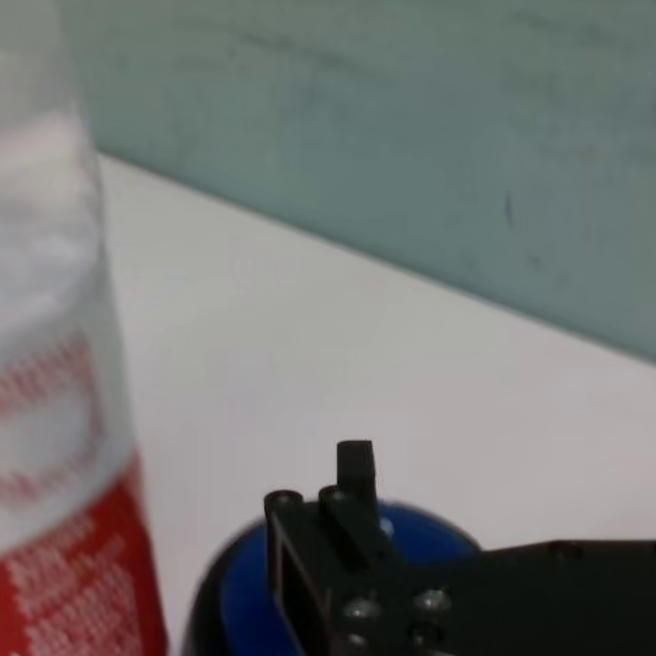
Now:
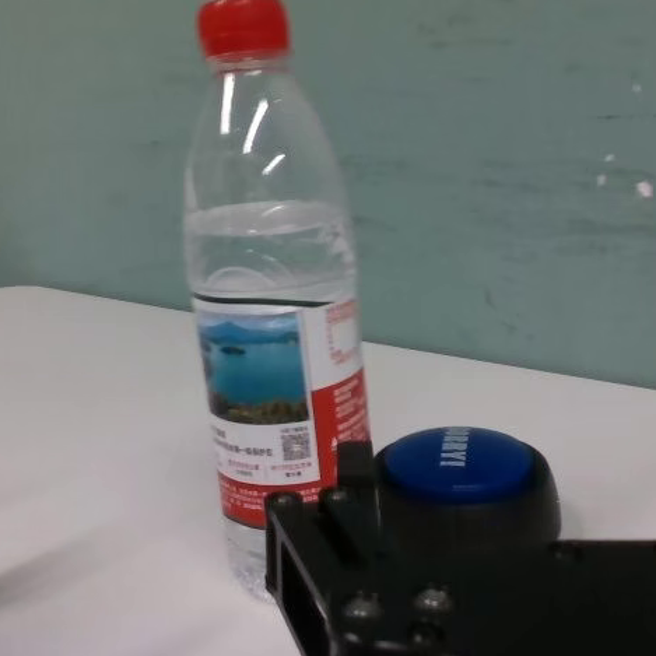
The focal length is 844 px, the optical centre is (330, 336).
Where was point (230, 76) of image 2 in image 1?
out of view
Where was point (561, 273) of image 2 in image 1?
[630, 190]
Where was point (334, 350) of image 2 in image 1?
[2, 477]
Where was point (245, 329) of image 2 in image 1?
out of view
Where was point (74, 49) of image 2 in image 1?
out of view
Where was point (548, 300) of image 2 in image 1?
[604, 228]
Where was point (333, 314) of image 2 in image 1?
out of view
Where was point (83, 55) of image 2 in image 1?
out of view
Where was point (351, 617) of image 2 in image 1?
on the gripper
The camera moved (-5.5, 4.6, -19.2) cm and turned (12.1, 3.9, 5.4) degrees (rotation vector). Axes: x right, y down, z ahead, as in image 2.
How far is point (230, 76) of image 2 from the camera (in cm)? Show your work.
Same point in image 1: out of view, so can't triangulate
Depth ~ 29.7 cm
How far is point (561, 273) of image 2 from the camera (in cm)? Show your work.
Same point in image 1: (630, 190)
Lens distortion: small
Without the rotation = (630, 190) rotated by (-12.1, -3.9, -5.4) degrees = (556, 347)
Disparity in y = 347 - 273 = 74 px
Pixels from centre = 347 - 336 = 11 px
Depth = (focal length * move down - pixels from centre * move ahead) / disparity = (844 * 4.6 - 11 * (-19.2)) / 74 = (3882.4 - (-211.2)) / 74 = 4093.6 / 74 = 55.3 cm
